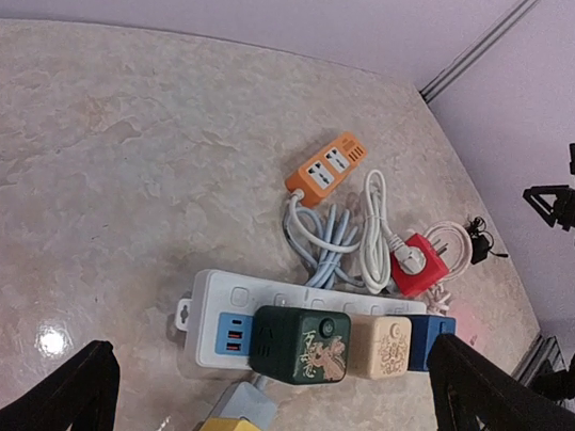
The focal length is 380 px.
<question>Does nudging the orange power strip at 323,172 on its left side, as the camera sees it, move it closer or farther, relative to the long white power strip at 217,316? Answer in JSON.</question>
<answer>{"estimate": "farther"}</answer>
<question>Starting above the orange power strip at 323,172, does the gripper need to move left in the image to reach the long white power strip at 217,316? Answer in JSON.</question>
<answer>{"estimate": "yes"}</answer>
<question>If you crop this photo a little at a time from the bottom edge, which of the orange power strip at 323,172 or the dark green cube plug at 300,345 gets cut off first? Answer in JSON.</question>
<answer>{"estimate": "the dark green cube plug"}</answer>
